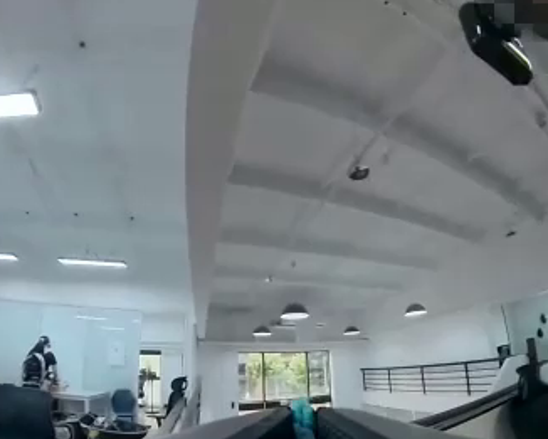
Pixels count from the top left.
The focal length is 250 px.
the point at 390,362 depth (from camera) (metres) ... 6.0
measured distance the point at 108,313 to the point at 426,291 (metres) ... 7.5
the point at 108,313 camera distance (metres) ... 4.4
the point at 209,362–the point at 335,273 distance (metres) ... 4.4
distant one of the point at 170,320, the point at 335,273 ... point at 335,273
the point at 83,241 vs the point at 426,291 nearer camera ... point at 83,241
the point at 209,362 depth value (metres) ... 6.4
Euclidean distance the point at 390,362 to the point at 83,241 (metres) ... 8.3
